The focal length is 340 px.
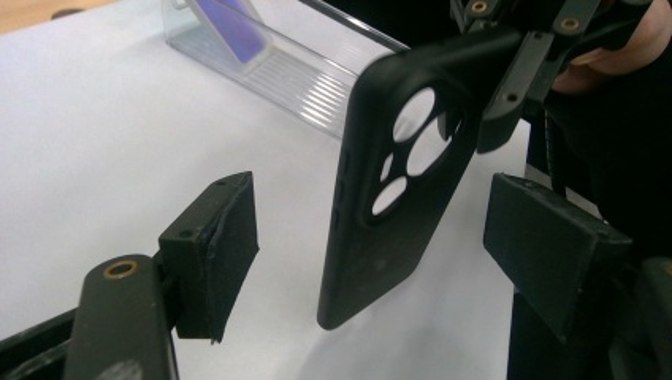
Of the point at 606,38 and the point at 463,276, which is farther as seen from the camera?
the point at 463,276

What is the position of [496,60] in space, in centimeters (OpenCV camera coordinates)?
(5.5, -4.3, 11.5)

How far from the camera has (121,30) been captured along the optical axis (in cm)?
34.6

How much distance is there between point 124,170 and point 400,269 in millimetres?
210

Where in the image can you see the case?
(397, 174)

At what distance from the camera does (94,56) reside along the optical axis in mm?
314

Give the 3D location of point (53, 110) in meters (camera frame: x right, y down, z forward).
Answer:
(-0.220, -0.062, 0.266)

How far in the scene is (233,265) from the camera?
90 mm

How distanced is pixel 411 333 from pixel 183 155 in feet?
0.723

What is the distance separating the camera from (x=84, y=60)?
30.7 cm

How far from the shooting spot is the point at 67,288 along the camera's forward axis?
0.195 m

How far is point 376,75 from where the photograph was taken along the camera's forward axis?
8.8cm

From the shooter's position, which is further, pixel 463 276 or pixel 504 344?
pixel 463 276

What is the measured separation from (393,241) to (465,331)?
0.142 metres

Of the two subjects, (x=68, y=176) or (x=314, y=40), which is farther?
(x=314, y=40)

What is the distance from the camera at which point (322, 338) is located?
8.69 inches

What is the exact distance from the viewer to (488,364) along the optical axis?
0.796 feet

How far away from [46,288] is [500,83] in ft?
0.825
